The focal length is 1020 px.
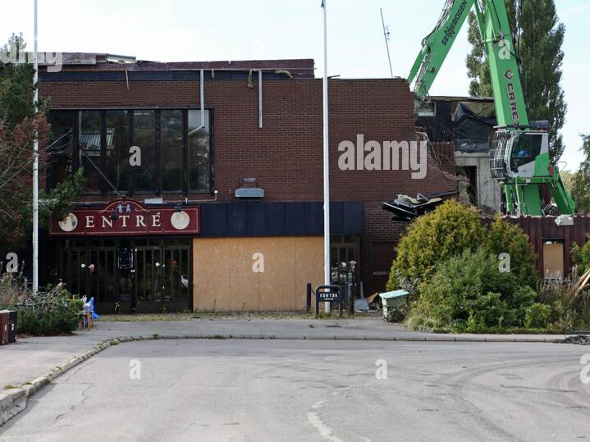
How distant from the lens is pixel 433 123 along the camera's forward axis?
46.7 m

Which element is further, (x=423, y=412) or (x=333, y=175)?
(x=333, y=175)

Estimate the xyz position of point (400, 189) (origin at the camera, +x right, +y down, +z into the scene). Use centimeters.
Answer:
(407, -120, 3922)

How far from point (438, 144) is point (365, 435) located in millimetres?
32417

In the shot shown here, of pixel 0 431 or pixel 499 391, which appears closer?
pixel 0 431

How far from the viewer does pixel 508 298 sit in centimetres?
2875

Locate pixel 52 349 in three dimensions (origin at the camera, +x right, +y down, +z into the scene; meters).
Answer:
(-4.93, 2.62, 21.48)

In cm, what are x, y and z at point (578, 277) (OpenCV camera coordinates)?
(865, 174, 3082)

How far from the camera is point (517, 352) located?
2225cm

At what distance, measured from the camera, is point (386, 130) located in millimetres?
39111

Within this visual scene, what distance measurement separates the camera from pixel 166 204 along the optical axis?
127ft

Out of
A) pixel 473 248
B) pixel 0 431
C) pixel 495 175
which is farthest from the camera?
pixel 495 175

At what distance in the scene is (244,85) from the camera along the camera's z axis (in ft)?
129

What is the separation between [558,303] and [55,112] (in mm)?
20693

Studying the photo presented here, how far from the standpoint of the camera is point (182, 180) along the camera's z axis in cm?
3939

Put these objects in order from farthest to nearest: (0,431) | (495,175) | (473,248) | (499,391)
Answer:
(495,175) → (473,248) → (499,391) → (0,431)

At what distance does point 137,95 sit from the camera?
130ft

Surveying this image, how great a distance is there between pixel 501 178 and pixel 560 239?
3547 mm

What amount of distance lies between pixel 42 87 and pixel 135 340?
1717cm

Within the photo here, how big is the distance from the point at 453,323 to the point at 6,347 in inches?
472

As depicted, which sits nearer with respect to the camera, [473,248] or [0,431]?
[0,431]

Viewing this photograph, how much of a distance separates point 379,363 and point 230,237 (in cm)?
1948

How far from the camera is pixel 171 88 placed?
39489 millimetres
